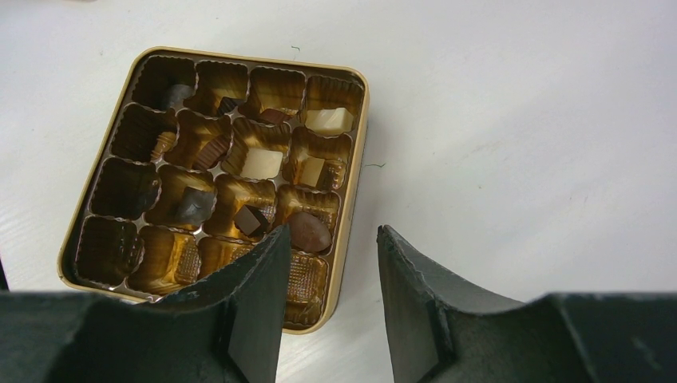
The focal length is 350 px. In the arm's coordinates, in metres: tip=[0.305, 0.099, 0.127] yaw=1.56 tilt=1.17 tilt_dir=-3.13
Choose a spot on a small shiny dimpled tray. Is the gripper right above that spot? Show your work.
Small shiny dimpled tray: at (233, 144)
Where the gripper would land: (339, 250)
Gap right in the image ≈ -0.075 m
Gap up in the image ≈ 0.075 m
Image right, in the arm's axes = (cos(yaw), sin(yaw)) = (cos(1.56), sin(1.56)) = (0.011, 1.000)
Image up, in the arm's axes = (-sin(yaw), cos(yaw)) = (-1.000, 0.011)
Move = gap right × image right + gap up × image up = -0.075 × (0.011, 1.000) + 0.075 × (-1.000, 0.011) = (-0.076, -0.074) m
Goal = tip + move = (0.305, 0.099) + (-0.076, -0.074) = (0.229, 0.025) m
Distance to move = √((-0.076)² + (-0.074)²) = 0.106 m
Lined up (within 0.02 m)? 0.106 ≥ 0.02, so no
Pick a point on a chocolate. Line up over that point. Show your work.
Chocolate: at (311, 235)
Where the gripper would land: (339, 250)
Gap right in the image ≈ -0.020 m
Gap up in the image ≈ 0.014 m
Image right, in the arm's axes = (cos(yaw), sin(yaw)) = (cos(1.56), sin(1.56)) = (0.011, 1.000)
Image up, in the arm's axes = (-sin(yaw), cos(yaw)) = (-1.000, 0.011)
Move = gap right × image right + gap up × image up = -0.020 × (0.011, 1.000) + 0.014 × (-1.000, 0.011) = (-0.014, -0.020) m
Goal = tip + move = (0.305, 0.099) + (-0.014, -0.020) = (0.291, 0.079) m
Distance to move = √((-0.014)² + (-0.020)²) = 0.024 m
Already lined up (within 0.02 m)? 0.024 ≥ 0.02, so no
